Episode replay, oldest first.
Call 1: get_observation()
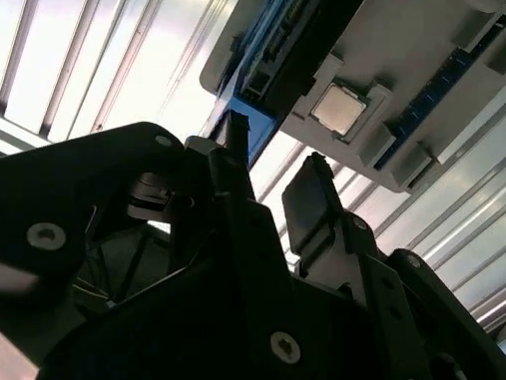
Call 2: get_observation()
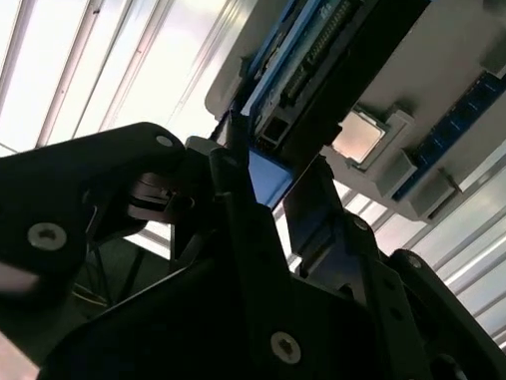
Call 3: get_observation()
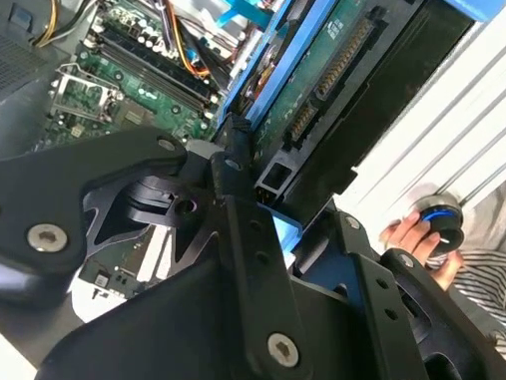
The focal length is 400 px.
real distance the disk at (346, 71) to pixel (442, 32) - 1 inch.
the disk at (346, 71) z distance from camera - 4 inches.
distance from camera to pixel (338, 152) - 5 inches.
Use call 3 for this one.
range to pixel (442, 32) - 4 inches.
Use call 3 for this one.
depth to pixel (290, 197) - 5 inches.
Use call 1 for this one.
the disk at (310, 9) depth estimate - 6 inches.
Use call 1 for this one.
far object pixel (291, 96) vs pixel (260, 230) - Pixel (291, 96).
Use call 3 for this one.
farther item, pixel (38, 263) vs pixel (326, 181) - Pixel (326, 181).
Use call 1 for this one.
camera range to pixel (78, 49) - 12 inches.
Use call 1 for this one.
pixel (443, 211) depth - 15 inches.
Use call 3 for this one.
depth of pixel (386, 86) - 4 inches.
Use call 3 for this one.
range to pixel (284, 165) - 5 inches.
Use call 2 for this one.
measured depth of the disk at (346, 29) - 5 inches.
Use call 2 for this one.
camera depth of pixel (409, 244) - 14 inches.
